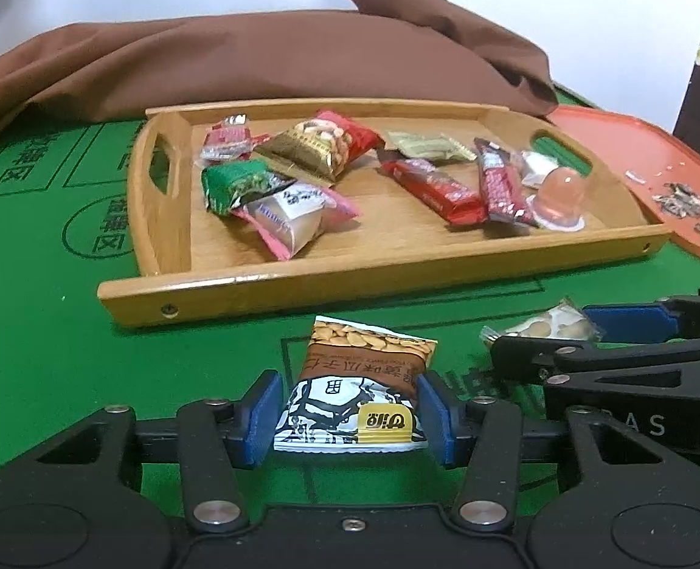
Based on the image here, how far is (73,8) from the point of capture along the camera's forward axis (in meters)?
0.69

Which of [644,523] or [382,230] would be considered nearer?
[644,523]

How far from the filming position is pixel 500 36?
57.5cm

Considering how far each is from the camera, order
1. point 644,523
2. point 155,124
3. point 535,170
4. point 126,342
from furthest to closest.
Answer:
point 535,170 → point 155,124 → point 126,342 → point 644,523

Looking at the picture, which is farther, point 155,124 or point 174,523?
point 155,124

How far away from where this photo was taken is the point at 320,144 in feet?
0.94

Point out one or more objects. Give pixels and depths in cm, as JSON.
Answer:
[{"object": "wooden tray", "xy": [295, 286], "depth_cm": 20.8}]

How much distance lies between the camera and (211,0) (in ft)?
2.53

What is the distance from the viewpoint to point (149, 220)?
8.43 inches

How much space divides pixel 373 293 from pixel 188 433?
15.0 centimetres

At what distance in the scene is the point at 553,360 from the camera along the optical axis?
144 mm

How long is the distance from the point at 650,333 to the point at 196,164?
31.0 centimetres

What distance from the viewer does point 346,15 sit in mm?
518

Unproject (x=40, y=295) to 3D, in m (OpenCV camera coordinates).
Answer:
(-0.171, 0.007, 0.209)

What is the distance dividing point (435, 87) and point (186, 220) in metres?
0.34

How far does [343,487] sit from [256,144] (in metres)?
0.23

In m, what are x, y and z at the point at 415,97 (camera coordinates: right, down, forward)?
(0.069, -0.198, 0.450)

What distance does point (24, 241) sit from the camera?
24.4cm
